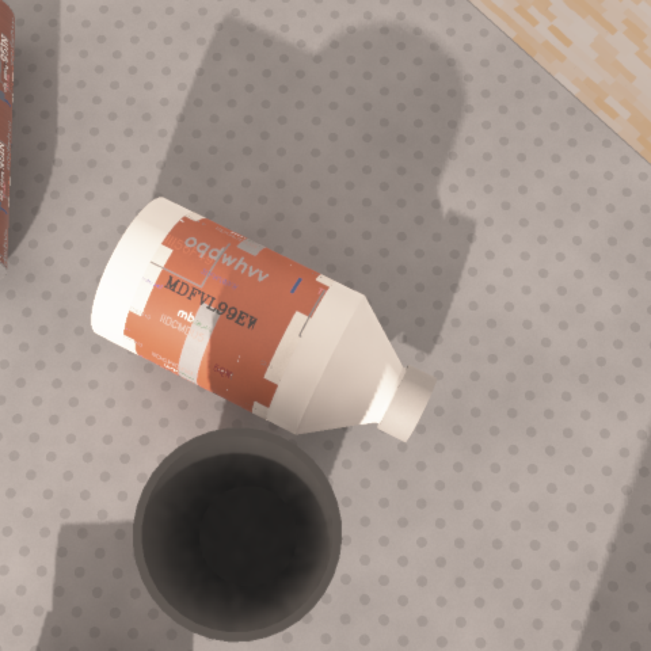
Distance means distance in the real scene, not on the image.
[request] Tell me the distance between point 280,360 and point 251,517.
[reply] 8.4cm
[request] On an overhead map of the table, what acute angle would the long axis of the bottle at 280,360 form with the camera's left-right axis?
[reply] 26 deg
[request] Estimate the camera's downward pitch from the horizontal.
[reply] 77 deg
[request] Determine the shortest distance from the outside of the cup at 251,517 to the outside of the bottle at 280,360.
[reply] 1.8cm
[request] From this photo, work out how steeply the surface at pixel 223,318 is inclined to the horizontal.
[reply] 15 deg
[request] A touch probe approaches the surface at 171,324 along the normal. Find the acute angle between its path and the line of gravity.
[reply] 36 deg
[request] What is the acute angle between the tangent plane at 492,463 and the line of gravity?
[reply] 90 deg
